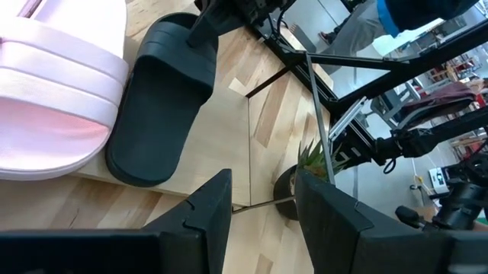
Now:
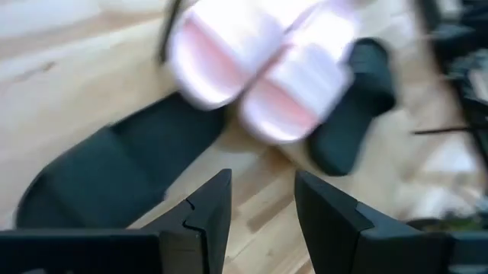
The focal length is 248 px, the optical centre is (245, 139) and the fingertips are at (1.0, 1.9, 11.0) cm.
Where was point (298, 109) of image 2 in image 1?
[68, 117]
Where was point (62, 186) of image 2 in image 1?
out of view
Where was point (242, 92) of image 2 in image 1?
out of view
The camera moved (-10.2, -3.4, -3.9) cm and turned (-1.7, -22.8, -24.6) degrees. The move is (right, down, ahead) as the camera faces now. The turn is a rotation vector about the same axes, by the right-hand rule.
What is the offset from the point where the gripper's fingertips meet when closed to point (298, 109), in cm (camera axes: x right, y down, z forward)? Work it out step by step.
In image 1: (68, 117)
Lens distortion: small
With the camera's turn undone = (68, 117) rotated by (1.7, 22.8, 24.6) degrees = (208, 72)
Disparity in x = 208 − 298 = -90 px
Pixels from centre = 208 − 245 = -37 px
Depth = (focal length × move right − pixels from centre × move ahead) / disparity = (248 × (-10.2) − (-37) × (-3.9)) / (-90) = (-2529.6 − 144.3) / (-90) = -2673.9 / (-90) = 29.7 cm
Right of the camera = (x − centre x) × depth / focal length = (298 − 245) × 29.7 / 248 = 6.3 cm
Down from the camera = (y − centre y) × depth / focal length = (109 − 139) × 29.7 / 248 = -3.6 cm
Offset = (right, down, depth) − fingertips = (6.3, -3.6, 29.7) − (1.0, 1.9, 11.0) = (5.3, -5.5, 18.7) cm
Is that point where the fingertips would close? no
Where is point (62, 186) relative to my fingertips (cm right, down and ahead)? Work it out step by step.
In image 1: out of view, so can't triangulate
Estimated depth ≈ 22.3 cm
Right of the camera ≈ -16.7 cm
Down from the camera ≈ 4.3 cm
Offset = (right, down, depth) − fingertips = (-16.7, 4.3, 22.3) − (1.0, 1.9, 11.0) = (-17.7, 2.4, 11.3) cm
Is that point where the fingertips would close? no
